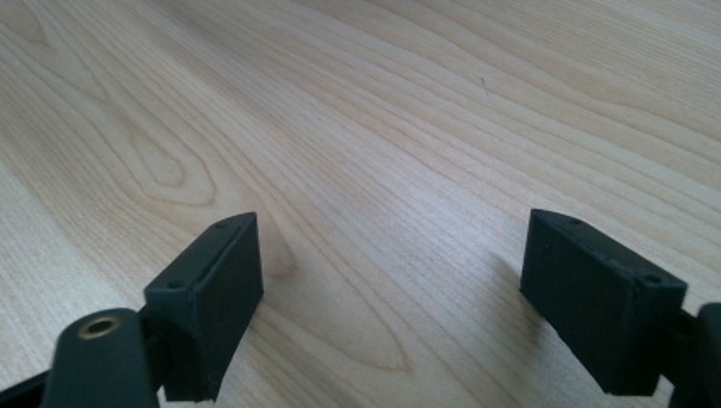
estimated depth of point <19, 80>	147 mm
measured depth of point <616, 315>	61 mm
point <652, 181> range from camera	122 mm
closer: point <691, 58> or point <490, 147>	point <490, 147>
point <402, 143> camera distance	130 mm
